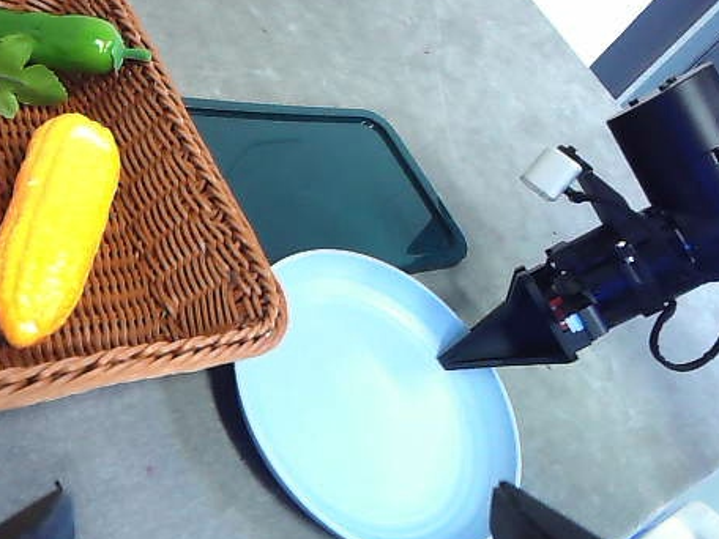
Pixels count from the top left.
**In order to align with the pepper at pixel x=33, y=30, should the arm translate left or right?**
left

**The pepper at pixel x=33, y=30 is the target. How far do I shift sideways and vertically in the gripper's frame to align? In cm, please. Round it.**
14 to the left; 9 up

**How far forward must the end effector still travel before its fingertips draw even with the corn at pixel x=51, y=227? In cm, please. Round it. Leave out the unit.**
22

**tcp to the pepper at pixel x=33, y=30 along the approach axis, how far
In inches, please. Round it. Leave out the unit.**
13

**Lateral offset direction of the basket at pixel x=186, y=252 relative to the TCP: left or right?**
left

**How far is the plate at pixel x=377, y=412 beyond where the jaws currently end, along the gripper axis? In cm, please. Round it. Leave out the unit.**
29

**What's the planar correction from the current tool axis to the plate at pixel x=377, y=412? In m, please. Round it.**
0.06 to the right; 0.13 down

